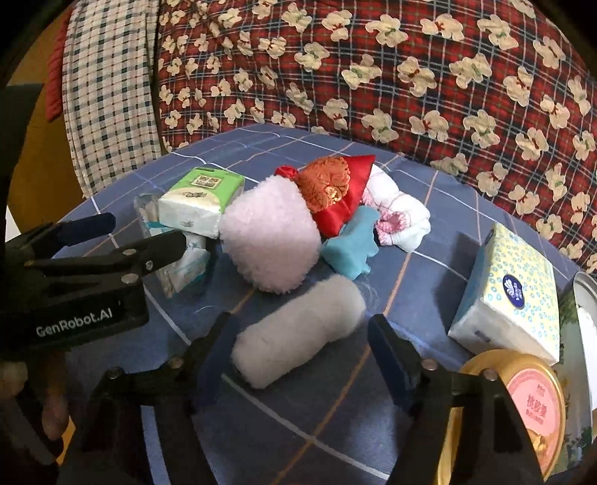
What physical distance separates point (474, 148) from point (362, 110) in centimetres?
22.9

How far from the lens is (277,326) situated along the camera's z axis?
0.111 meters

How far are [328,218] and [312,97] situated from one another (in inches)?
15.10

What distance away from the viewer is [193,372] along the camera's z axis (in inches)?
2.60

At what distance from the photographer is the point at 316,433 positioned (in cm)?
9.7

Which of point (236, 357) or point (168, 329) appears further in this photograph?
point (168, 329)

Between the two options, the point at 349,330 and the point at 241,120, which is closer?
the point at 349,330

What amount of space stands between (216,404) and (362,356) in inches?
3.71

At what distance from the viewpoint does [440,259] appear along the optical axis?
7.87 inches

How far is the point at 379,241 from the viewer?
195mm

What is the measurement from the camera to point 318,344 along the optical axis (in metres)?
0.113

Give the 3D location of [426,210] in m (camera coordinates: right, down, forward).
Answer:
(0.112, -0.041, 0.181)

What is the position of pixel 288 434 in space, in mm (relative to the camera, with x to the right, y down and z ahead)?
(-7, 95, 97)

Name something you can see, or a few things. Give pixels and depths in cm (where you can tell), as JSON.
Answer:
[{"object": "blue checked desk", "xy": [335, 421], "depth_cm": 10.3}, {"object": "silver-rimmed tin", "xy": [584, 294]}, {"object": "green tissue pack", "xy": [201, 201], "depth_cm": 13.8}, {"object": "clear wipes packet", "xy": [181, 264]}]

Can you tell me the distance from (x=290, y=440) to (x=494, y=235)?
226 mm

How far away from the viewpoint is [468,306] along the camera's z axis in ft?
0.419

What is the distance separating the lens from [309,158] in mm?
349

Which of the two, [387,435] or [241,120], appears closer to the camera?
[387,435]
